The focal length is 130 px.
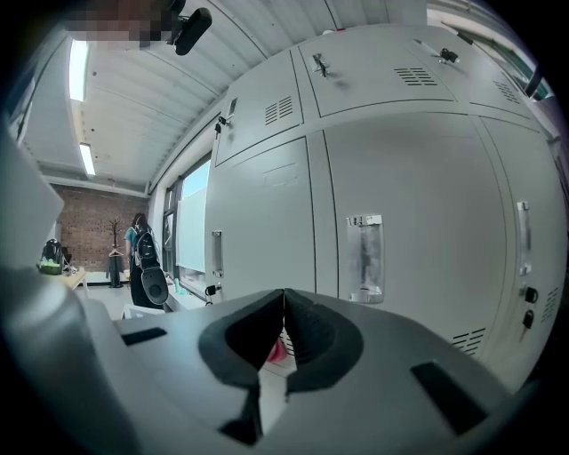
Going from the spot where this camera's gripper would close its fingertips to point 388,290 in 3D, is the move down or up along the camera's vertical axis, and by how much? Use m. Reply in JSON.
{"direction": "down", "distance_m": 0.024}

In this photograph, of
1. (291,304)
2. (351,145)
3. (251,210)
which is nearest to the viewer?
(291,304)

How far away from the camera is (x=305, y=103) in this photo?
8.16 inches

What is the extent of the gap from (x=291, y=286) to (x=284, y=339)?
0.338ft

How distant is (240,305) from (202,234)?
6.599 feet

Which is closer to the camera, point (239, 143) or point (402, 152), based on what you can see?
point (402, 152)

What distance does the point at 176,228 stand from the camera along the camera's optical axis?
2.23m

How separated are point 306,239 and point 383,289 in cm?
12.0

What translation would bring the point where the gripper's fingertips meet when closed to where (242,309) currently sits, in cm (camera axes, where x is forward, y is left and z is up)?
(-3.3, 2.0, 0.0)

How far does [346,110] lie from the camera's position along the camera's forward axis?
6.65 inches

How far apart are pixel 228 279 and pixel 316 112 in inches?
14.67

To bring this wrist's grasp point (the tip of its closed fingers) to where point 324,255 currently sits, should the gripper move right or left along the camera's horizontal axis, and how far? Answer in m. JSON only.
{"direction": "right", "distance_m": 0.061}

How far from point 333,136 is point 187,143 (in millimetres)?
2358

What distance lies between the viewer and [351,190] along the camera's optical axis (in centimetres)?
16.2

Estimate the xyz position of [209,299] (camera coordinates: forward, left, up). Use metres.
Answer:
(0.297, 0.197, -0.194)

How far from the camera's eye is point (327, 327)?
6.1 cm

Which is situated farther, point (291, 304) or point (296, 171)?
point (296, 171)

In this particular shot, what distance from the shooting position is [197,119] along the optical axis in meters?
1.31

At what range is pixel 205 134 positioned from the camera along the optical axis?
139.4 centimetres

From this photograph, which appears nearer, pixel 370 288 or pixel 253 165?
pixel 370 288

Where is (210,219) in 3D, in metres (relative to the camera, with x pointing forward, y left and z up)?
(0.315, 0.190, 0.017)

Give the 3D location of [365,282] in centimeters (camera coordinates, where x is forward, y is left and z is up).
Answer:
(14.3, -9.9, -6.9)

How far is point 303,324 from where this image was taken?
0.260ft

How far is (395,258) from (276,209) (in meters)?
0.18

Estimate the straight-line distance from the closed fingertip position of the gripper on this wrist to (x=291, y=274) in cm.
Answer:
9.3

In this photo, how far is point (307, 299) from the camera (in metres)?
0.09

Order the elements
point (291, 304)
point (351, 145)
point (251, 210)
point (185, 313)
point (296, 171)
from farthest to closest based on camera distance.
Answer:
point (251, 210) → point (296, 171) → point (351, 145) → point (291, 304) → point (185, 313)
